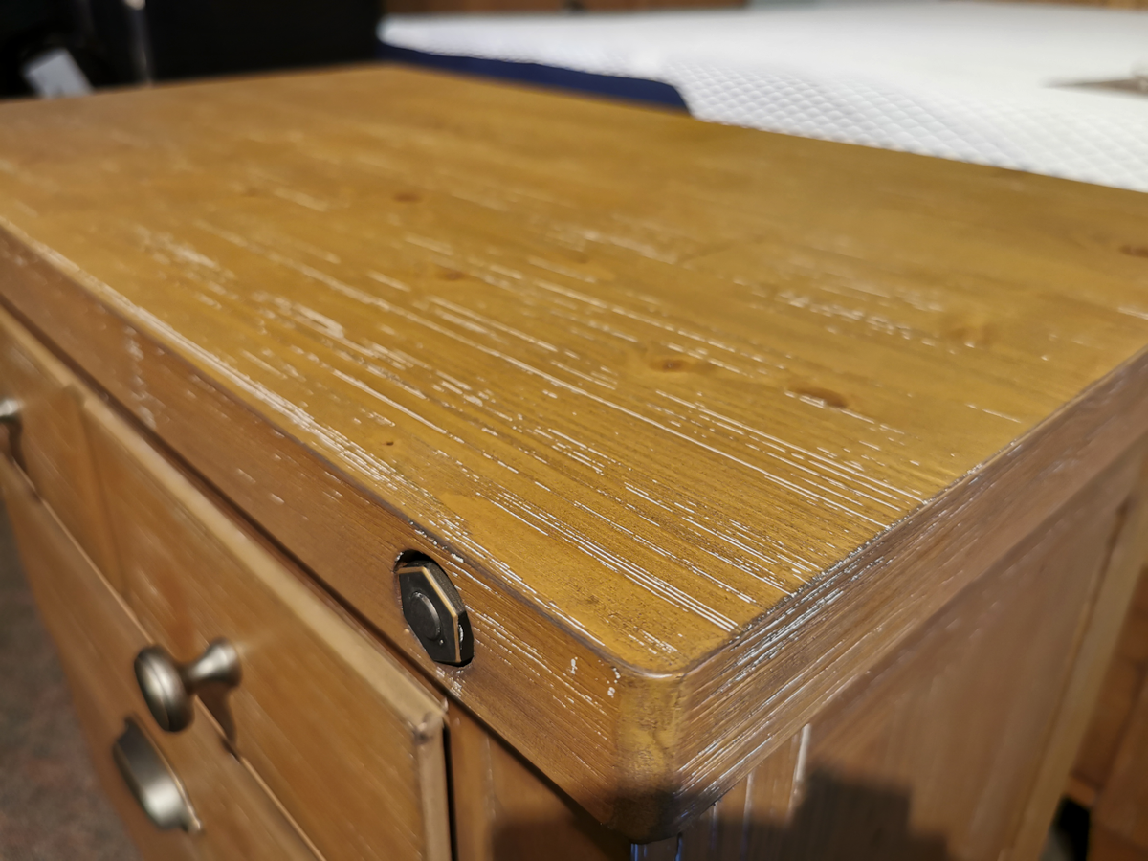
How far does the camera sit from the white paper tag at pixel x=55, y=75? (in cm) Roughly 126.9 cm
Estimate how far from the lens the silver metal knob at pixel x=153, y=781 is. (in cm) Roughly 51.9 cm
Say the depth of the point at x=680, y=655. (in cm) Roughly 31.4 cm
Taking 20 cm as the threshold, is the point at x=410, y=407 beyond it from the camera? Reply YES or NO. YES
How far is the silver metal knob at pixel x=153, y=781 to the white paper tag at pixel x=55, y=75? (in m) Roughly 0.980 m
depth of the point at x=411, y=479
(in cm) Roughly 34.8 cm
